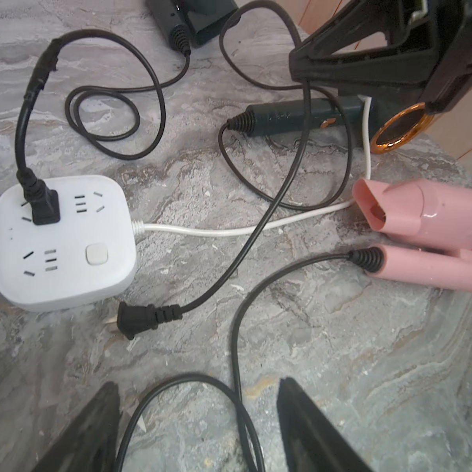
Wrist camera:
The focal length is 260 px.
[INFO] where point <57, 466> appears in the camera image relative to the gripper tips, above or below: below
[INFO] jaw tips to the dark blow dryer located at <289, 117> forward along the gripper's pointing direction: 276 millimetres
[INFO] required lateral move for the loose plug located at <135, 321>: left
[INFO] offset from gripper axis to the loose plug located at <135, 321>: left: 46 millimetres / down: 48 millimetres
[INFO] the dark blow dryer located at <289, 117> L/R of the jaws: right
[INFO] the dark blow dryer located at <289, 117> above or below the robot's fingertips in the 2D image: above
